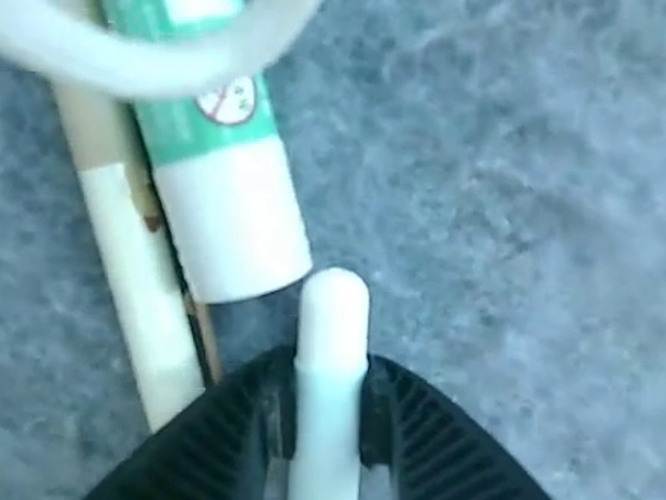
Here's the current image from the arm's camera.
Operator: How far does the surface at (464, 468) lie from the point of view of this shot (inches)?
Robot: Somewhere near 3.7 in.
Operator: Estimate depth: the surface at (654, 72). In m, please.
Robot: It's about 0.109 m away.
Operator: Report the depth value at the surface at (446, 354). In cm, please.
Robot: Depth: 12.3 cm.
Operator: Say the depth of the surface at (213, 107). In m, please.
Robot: Looks like 0.100 m.
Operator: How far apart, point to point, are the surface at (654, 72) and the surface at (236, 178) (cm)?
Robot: 6.9 cm or so.
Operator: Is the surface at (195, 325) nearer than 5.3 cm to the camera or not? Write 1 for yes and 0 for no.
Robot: 0
